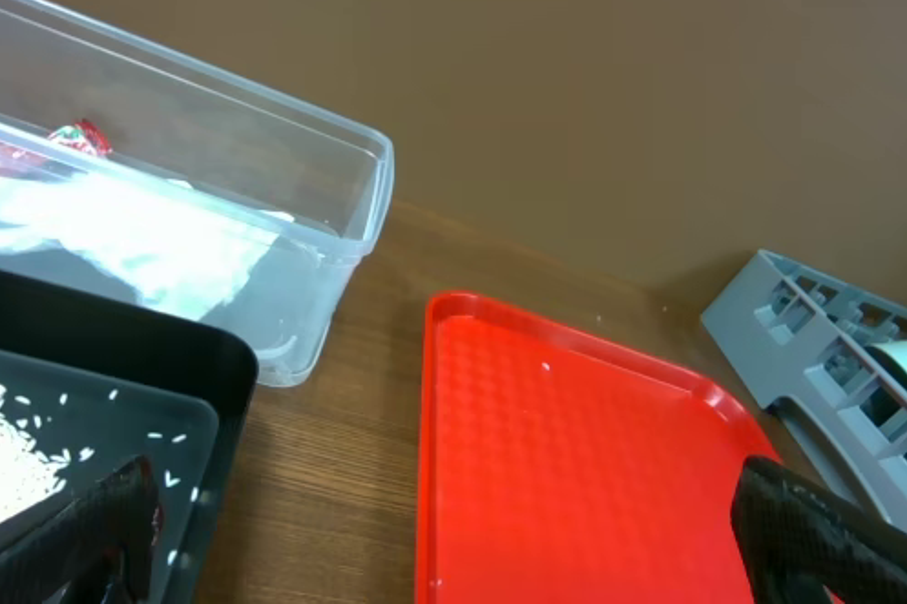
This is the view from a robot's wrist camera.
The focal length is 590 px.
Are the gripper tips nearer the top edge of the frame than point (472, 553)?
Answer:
Yes
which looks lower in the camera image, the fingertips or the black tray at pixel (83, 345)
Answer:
The fingertips
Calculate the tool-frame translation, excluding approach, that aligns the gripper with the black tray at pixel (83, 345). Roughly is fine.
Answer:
Left: 0.18 m; down: 0.08 m
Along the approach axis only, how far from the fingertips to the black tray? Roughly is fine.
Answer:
Around 0.17 m
